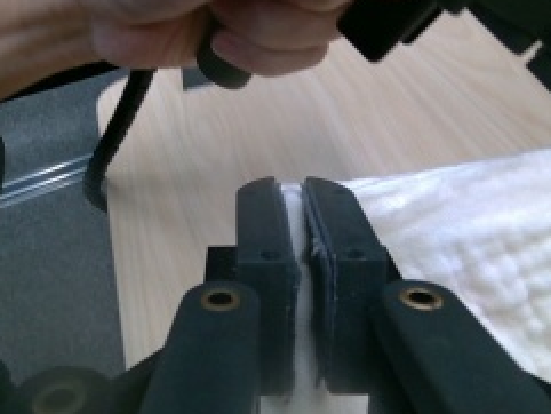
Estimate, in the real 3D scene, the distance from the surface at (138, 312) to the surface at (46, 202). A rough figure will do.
About 109 cm.
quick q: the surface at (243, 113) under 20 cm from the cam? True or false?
false
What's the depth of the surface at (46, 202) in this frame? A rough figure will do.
It's roughly 120 cm from the lens.
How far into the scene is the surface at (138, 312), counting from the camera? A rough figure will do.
24 cm or so.
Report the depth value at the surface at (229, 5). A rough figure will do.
The camera is 16 cm from the surface at (229, 5).
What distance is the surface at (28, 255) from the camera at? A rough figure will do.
The camera is 110 cm from the surface at (28, 255).
